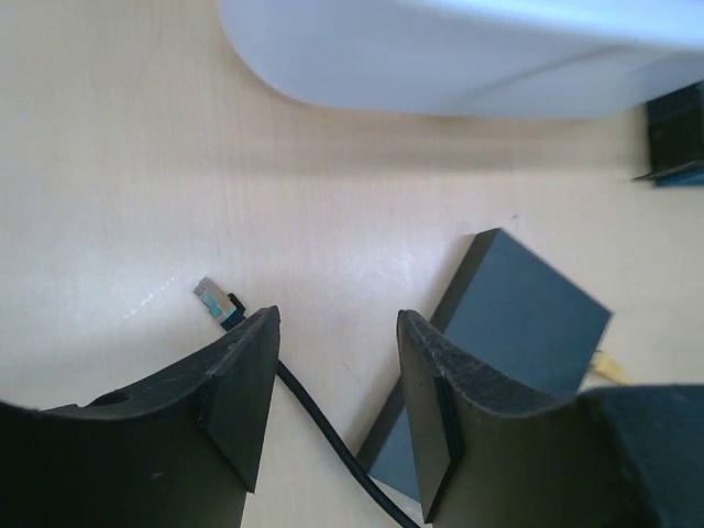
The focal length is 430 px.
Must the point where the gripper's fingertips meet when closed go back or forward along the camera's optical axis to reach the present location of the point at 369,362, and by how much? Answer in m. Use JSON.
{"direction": "forward", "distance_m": 0.100}

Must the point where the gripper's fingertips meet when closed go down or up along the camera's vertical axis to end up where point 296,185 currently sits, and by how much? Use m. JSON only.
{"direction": "up", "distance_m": 0.065}

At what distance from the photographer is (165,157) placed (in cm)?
22.6

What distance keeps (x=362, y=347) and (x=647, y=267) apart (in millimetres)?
224

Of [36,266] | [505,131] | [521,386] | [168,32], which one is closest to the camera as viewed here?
[521,386]

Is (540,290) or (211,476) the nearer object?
(211,476)

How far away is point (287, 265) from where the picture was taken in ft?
0.790

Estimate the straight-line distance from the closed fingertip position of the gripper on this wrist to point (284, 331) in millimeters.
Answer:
96

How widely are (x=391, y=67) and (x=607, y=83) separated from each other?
0.386 feet

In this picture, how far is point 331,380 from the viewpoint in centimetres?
24.3

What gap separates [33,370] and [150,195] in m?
0.100

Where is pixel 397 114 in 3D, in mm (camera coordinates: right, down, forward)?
(26, -96, 266)

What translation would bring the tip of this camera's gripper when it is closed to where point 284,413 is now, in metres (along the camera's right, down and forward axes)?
(-0.033, 0.061, 0.084)

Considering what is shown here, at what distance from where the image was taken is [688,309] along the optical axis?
1.051 ft

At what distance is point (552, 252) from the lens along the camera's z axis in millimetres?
290

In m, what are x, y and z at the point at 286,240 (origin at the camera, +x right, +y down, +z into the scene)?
(-0.038, -0.017, 0.241)

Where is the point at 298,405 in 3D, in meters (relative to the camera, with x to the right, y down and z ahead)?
(-0.031, 0.074, 0.236)

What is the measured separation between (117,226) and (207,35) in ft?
0.381

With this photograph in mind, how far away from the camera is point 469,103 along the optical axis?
0.241m

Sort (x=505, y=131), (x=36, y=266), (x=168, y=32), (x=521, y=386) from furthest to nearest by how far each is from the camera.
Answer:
(x=505, y=131) → (x=168, y=32) → (x=36, y=266) → (x=521, y=386)

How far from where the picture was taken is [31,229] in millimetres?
207

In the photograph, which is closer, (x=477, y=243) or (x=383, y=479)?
(x=383, y=479)

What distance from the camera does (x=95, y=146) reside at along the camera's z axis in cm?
21.7

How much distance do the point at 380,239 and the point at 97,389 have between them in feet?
0.552

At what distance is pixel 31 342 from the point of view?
0.204m

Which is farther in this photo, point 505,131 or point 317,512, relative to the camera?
point 505,131

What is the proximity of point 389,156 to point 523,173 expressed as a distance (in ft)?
0.313
